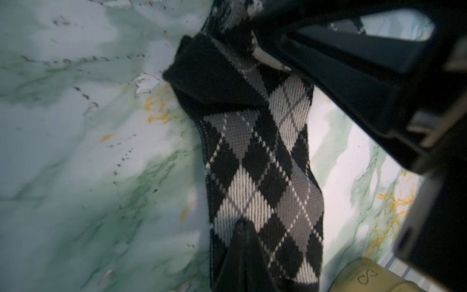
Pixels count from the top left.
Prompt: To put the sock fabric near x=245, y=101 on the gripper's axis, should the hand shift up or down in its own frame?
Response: Up.

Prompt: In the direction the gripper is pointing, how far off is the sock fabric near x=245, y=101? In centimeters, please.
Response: 2.3 cm.

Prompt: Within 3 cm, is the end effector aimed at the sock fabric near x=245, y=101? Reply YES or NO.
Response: NO.

